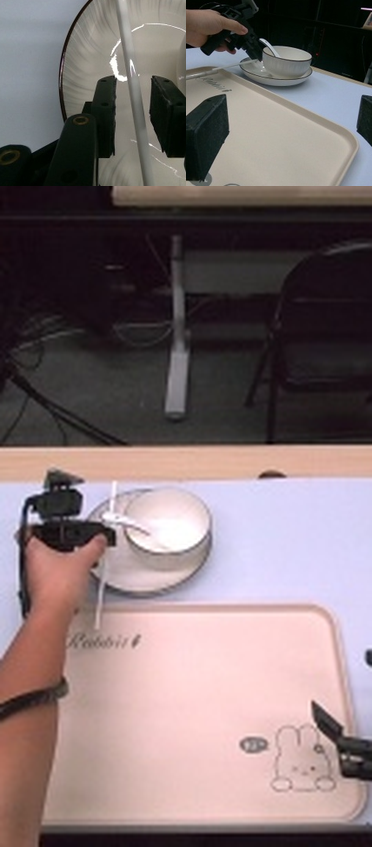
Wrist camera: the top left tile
As for the point at 52,102 and the point at 63,71, the farther away is the point at 52,102.
The distance from the camera to the point at 74,113 is 11cm.
The range from the camera to the point at 17,90 is 13cm.
In this photo, of the point at 61,73 and the point at 158,61, the one closer to the camera is the point at 61,73.
